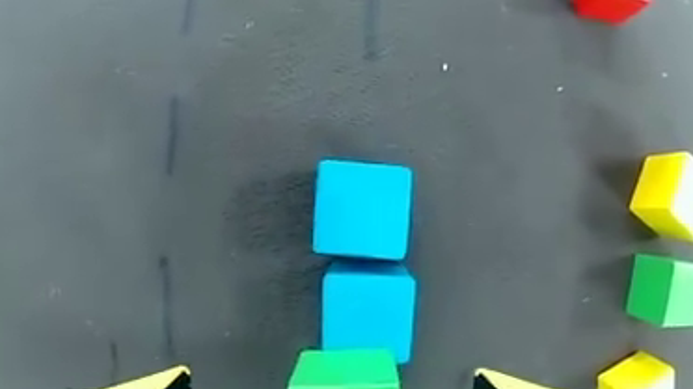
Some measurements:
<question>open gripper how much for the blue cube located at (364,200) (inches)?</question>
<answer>1.2 inches</answer>
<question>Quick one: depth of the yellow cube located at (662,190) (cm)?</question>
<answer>12.4 centimeters</answer>
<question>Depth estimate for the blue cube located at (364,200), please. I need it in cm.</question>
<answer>12.4 centimeters</answer>
